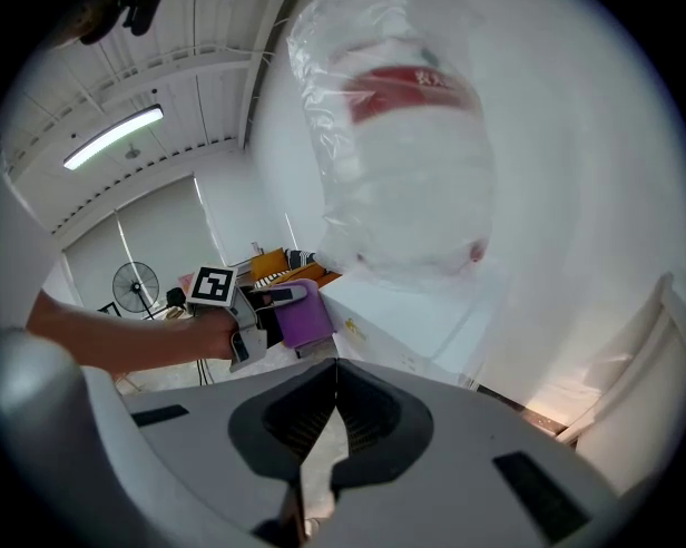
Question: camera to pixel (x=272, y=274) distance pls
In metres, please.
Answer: 2.35 m

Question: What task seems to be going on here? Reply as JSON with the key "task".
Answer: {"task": "handling a plastic-wrapped item with hand-held grippers"}

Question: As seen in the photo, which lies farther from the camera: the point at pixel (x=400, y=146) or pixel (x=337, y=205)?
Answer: pixel (x=337, y=205)

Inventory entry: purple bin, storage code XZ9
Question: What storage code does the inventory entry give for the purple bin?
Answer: The storage code given for the purple bin is XZ9.

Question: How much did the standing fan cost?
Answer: Can't tell from the photo.

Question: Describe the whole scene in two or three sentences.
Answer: A wide fisheye view from a gripper with dark jaws shows a bright room with white walls, a corrugated ceiling and a lit tube light. A clear plastic bag with a white and red item inside hangs close to the camera, near a white box-like surface. On the left, a person's arm holds a device with a black-and-white square marker, with a fan standing in the background.

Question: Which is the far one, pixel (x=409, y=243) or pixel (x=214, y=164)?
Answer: pixel (x=214, y=164)

